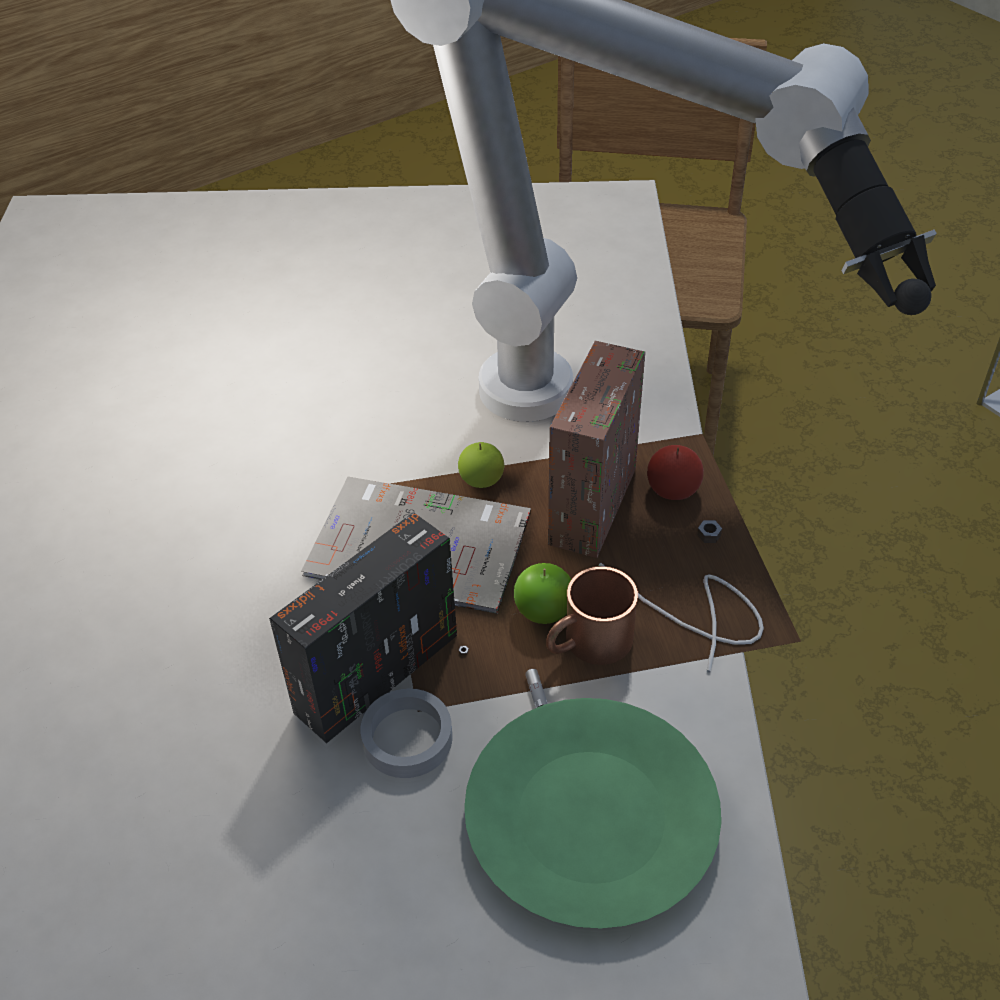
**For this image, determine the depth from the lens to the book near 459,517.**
153 cm

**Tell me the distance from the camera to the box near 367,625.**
125 cm

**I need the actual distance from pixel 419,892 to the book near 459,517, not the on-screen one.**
50 cm

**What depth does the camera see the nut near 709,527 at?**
151 cm

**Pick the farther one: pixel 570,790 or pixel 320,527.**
pixel 320,527

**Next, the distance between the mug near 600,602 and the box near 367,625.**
30 cm

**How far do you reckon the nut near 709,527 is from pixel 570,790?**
41 cm

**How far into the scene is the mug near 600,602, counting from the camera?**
141 cm

